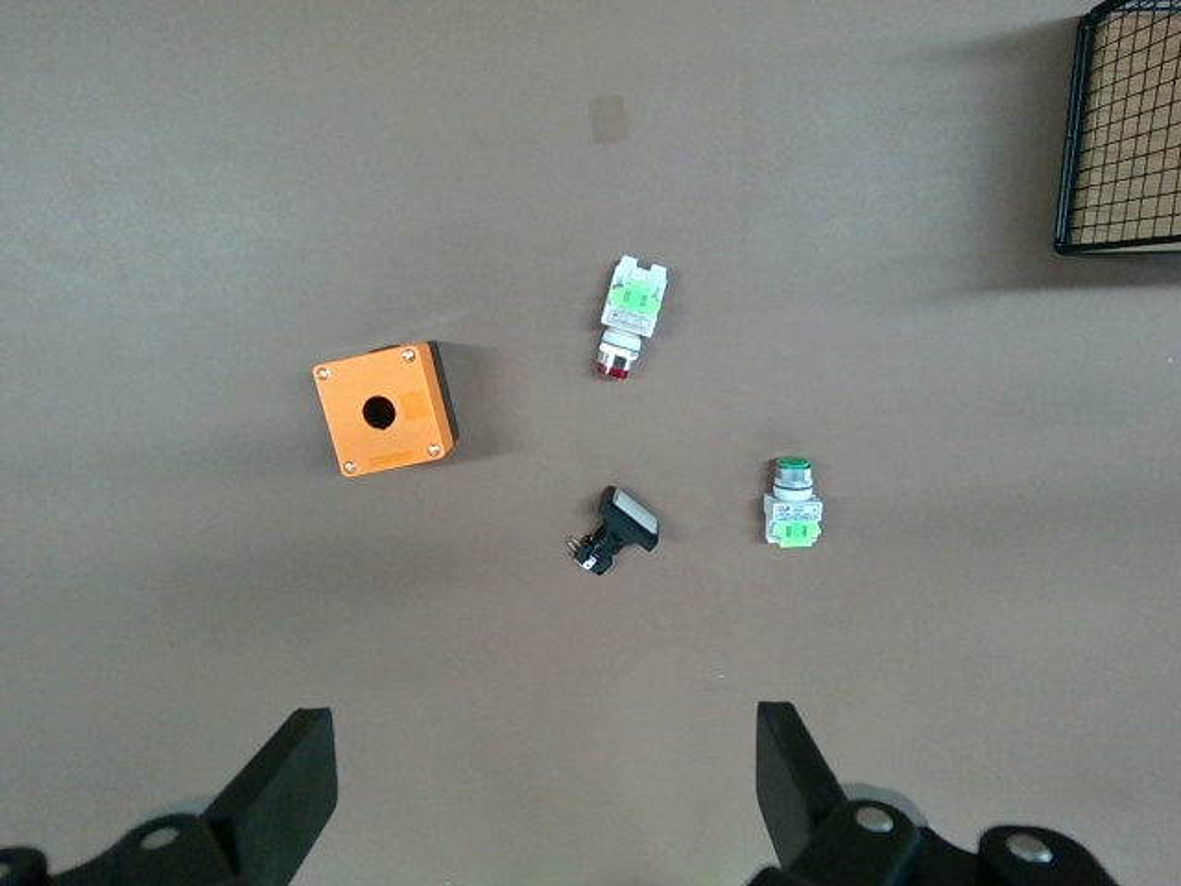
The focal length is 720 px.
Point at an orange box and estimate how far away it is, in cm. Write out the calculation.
Position in the image: (382, 397)
Opposite edges: (330, 424), (450, 394)
Size in pixels = √((450 - 330)² + (424 - 394)²) = 124 px
Real size ≈ 8.2 cm
Distance = focal length × real size / size in pixels = 720 × 8.2 / 124 = 47.6 cm
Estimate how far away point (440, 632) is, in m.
0.570
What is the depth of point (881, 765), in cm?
60.4
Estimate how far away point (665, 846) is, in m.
0.619
